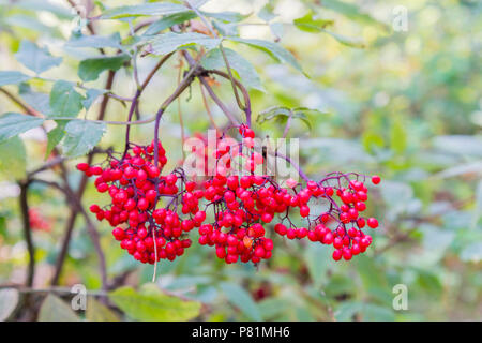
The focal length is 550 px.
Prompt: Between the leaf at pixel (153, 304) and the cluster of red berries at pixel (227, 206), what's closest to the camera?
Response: cluster of red berries

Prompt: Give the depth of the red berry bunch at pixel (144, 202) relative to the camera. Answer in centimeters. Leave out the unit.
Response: 27.6

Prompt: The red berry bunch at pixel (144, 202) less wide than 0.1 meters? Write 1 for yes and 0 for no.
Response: 1

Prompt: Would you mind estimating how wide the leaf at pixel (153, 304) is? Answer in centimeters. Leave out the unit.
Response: 2.3

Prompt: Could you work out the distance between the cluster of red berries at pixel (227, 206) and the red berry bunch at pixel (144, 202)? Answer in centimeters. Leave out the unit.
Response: 4.3

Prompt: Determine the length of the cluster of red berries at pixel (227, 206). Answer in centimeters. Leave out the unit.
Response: 14.3

